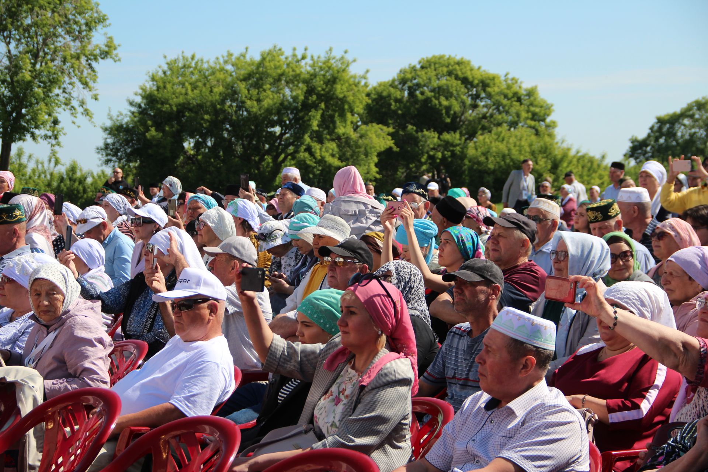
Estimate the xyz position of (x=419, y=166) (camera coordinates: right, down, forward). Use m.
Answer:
(4.33, -4.63, 43.69)

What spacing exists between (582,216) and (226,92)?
25112 mm

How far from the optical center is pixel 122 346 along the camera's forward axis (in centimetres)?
441

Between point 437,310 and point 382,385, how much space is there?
166 cm

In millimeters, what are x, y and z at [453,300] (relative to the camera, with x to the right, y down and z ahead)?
(587, 382, 3914)

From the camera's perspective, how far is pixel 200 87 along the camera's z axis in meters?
29.5

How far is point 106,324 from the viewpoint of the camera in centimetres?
559

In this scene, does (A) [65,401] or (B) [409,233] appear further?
(B) [409,233]

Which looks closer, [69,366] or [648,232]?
[69,366]

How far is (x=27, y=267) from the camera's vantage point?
4398 mm

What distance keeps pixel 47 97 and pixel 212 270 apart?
69.9 ft

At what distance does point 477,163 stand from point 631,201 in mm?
31248

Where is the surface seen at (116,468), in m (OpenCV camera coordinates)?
(-1.01, 0.98, 2.79)

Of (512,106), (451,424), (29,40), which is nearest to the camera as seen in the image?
(451,424)

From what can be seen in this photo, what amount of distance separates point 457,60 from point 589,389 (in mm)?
49094

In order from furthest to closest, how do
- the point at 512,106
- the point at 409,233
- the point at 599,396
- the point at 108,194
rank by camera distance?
the point at 512,106 > the point at 108,194 > the point at 409,233 > the point at 599,396

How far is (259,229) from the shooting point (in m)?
7.02

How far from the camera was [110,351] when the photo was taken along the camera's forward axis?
13.0ft

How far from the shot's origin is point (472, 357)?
3533 millimetres

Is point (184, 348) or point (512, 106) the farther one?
point (512, 106)

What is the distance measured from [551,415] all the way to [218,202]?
32.0 ft

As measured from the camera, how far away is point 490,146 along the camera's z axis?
125ft

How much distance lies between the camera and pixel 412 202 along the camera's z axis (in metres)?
8.48
